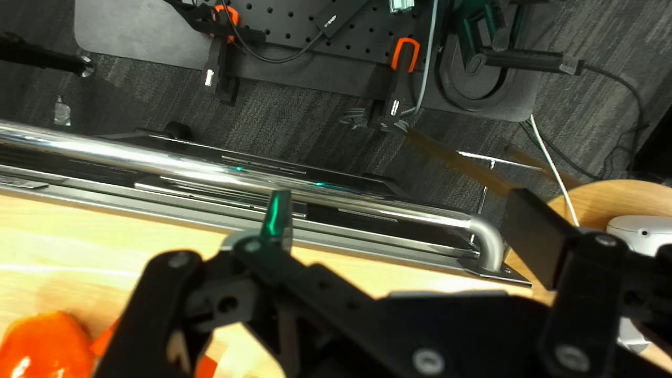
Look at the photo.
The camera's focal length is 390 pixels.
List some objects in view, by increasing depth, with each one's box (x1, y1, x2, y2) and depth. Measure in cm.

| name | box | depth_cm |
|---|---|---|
| orange plastic object | [0, 312, 95, 378] | 34.0 |
| silver metal handle | [0, 120, 504, 271] | 38.8 |
| white plastic device | [606, 215, 672, 353] | 45.5 |

